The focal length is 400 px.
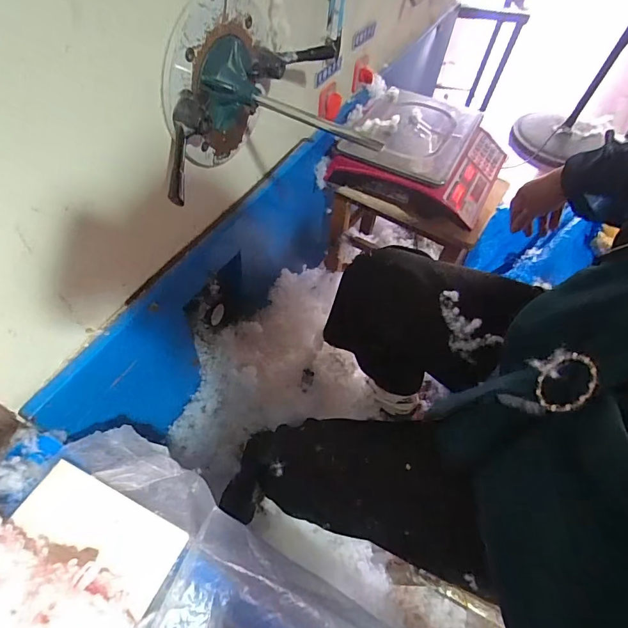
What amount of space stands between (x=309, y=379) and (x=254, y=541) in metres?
0.361

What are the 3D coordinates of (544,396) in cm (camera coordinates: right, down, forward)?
(14.0, 5.0, 24.5)

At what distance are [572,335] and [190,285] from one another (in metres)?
0.529

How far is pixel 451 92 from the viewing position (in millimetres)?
2067

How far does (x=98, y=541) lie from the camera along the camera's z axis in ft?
1.351

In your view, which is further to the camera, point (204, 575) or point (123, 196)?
point (123, 196)

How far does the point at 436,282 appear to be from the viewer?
0.615 m

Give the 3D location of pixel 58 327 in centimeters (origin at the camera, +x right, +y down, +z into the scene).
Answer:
(-29.5, 1.6, 46.6)

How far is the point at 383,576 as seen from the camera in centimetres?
78.3

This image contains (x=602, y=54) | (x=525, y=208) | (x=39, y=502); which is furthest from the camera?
(x=602, y=54)

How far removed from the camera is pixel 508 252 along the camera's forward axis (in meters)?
1.306

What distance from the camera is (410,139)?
85.0 cm

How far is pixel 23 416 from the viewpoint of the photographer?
46.0 centimetres

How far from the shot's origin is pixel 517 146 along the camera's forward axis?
1862 millimetres

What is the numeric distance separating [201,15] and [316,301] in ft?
2.066

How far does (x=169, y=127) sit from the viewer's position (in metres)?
0.472

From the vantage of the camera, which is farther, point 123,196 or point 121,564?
point 123,196

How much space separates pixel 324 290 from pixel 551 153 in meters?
1.420

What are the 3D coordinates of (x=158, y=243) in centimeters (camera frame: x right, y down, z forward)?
(-21.6, -9.9, 56.4)

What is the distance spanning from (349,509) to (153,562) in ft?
0.708

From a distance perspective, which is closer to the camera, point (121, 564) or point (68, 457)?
point (121, 564)

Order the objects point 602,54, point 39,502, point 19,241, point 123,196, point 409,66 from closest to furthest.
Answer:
point 19,241 → point 39,502 → point 123,196 → point 409,66 → point 602,54

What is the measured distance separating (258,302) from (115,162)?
45.5 cm
